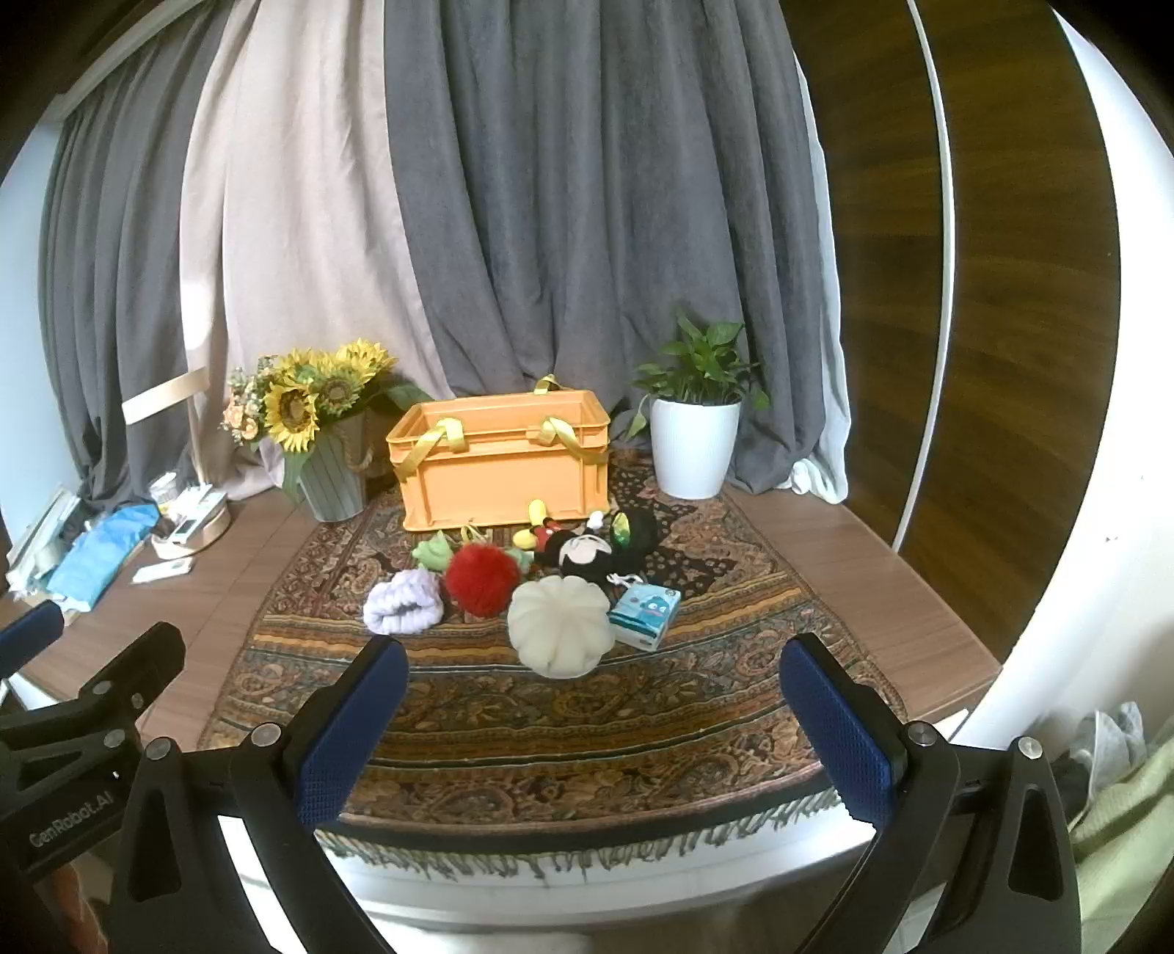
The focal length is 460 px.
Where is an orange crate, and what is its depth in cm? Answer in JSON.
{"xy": [506, 471], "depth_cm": 59.8}
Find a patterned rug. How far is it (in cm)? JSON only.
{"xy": [588, 704], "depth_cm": 36.7}
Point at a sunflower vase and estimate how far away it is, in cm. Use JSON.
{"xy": [329, 471], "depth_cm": 60.9}
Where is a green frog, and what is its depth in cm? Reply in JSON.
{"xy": [434, 552], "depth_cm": 51.0}
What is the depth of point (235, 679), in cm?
35.1
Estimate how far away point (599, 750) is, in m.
0.324
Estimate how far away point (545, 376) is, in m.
0.724
